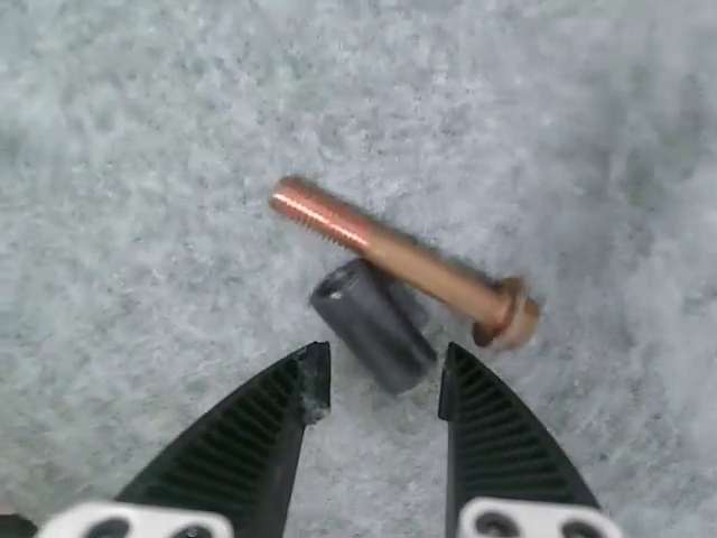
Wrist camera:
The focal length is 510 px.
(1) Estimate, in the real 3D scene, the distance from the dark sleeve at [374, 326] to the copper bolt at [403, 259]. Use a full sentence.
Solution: As the crow flies, the dark sleeve at [374, 326] to the copper bolt at [403, 259] is 1.9 centimetres.
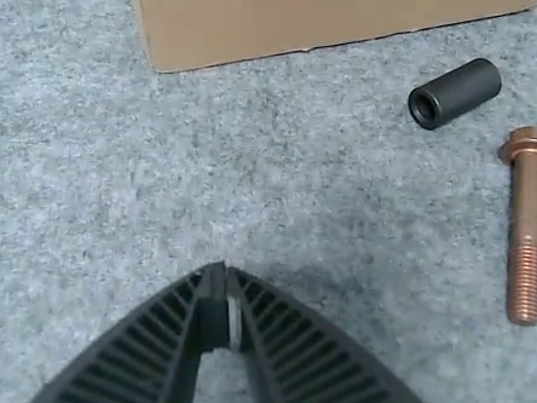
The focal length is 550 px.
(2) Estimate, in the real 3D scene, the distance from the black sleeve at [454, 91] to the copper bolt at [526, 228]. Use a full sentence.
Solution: As the crow flies, the black sleeve at [454, 91] to the copper bolt at [526, 228] is 5.4 centimetres.
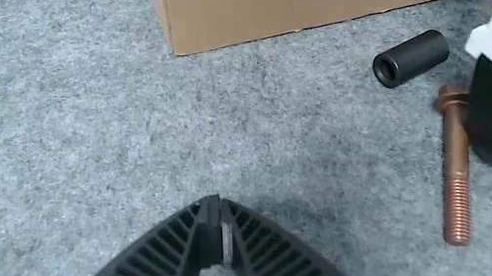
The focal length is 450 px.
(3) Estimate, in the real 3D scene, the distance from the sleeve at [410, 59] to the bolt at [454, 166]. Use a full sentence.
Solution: As the crow flies, the sleeve at [410, 59] to the bolt at [454, 166] is 5.4 centimetres.
